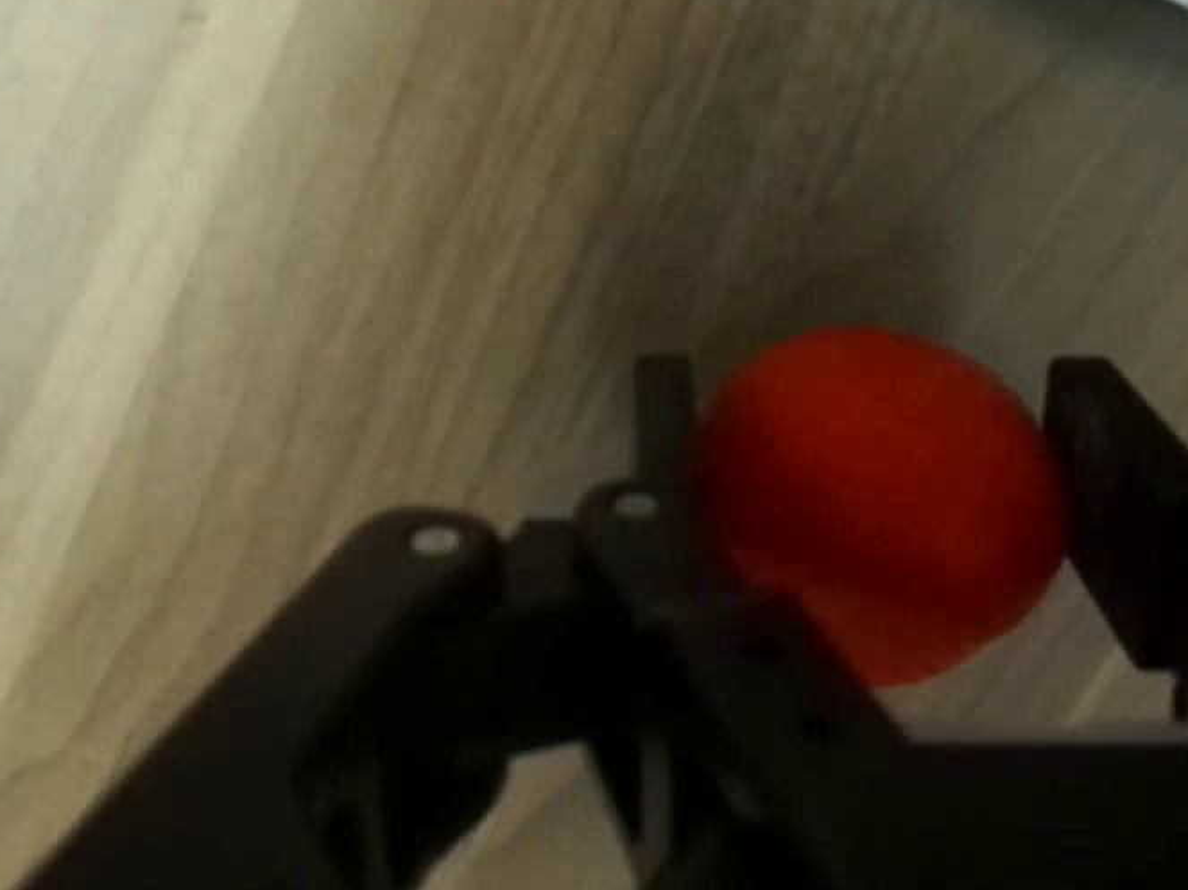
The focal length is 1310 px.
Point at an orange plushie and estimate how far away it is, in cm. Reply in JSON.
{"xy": [873, 466], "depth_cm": 14.8}
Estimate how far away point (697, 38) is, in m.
0.17
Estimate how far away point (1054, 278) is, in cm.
18.7
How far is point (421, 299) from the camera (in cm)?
17.7
